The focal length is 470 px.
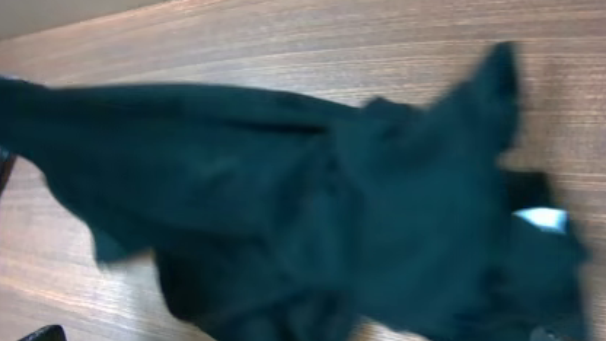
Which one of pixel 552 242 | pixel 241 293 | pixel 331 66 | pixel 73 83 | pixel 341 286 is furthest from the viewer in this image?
pixel 73 83

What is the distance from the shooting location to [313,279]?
359 mm

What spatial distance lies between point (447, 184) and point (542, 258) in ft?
0.238

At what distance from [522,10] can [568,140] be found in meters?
0.111

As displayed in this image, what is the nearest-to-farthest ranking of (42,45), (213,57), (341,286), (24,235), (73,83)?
1. (341,286)
2. (213,57)
3. (24,235)
4. (73,83)
5. (42,45)

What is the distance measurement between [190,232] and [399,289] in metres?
0.194

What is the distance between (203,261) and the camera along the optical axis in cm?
42.2

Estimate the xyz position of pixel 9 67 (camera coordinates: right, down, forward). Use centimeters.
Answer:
(-46.6, -16.3, 75.3)

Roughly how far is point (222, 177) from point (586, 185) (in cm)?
27.0

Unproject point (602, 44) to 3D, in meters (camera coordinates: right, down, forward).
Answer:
(0.207, -0.087, 0.323)

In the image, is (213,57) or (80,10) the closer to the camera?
(213,57)

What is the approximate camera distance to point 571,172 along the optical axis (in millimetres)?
309

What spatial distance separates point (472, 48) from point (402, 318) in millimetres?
213

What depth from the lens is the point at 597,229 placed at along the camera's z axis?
29.2 centimetres

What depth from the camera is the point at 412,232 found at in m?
0.320

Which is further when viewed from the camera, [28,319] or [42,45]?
[42,45]

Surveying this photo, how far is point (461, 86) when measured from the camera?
14.01 inches

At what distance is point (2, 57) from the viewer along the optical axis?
775mm

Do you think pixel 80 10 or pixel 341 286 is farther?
pixel 80 10

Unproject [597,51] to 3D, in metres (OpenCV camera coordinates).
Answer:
(0.204, -0.082, 0.323)

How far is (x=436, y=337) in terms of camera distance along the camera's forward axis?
31.3 cm

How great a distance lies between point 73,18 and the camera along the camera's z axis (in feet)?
2.217

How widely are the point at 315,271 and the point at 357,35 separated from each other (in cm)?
21.5
